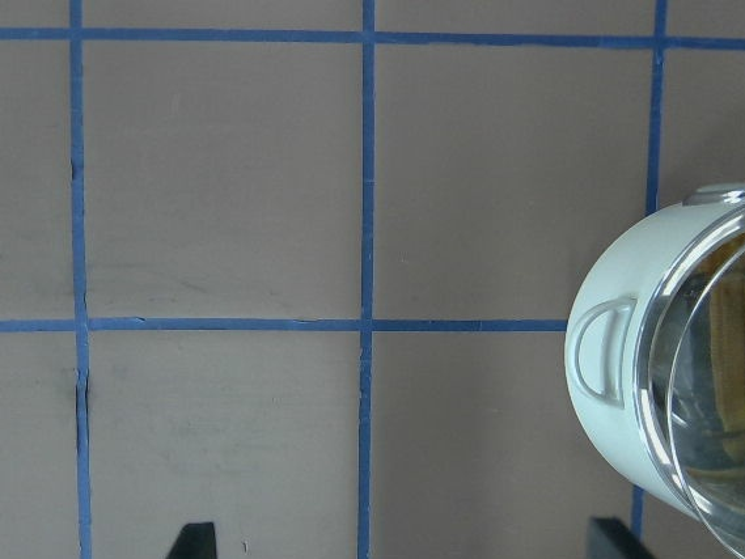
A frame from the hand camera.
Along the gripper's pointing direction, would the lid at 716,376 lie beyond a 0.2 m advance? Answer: yes
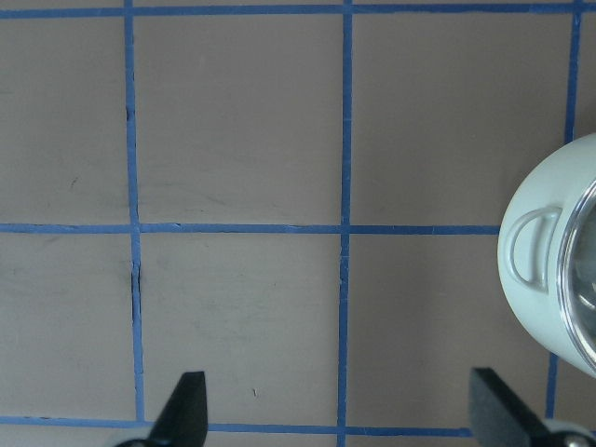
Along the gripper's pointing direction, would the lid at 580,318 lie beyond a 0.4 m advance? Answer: no
